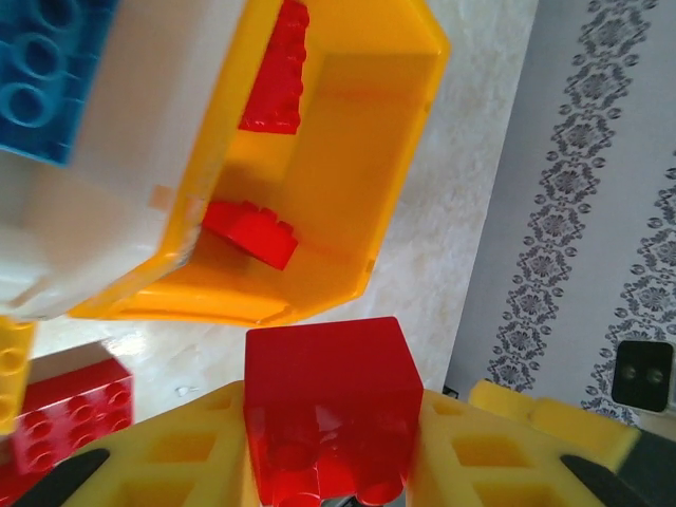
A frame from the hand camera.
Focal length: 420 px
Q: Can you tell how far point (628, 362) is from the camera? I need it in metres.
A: 0.256
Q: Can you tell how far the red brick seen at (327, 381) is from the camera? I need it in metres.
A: 0.074
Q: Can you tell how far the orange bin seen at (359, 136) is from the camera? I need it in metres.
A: 0.228
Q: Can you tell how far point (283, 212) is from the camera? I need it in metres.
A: 0.251
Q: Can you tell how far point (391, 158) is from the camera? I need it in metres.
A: 0.215
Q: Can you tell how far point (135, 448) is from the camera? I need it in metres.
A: 0.066
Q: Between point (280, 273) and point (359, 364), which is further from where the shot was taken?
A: point (280, 273)
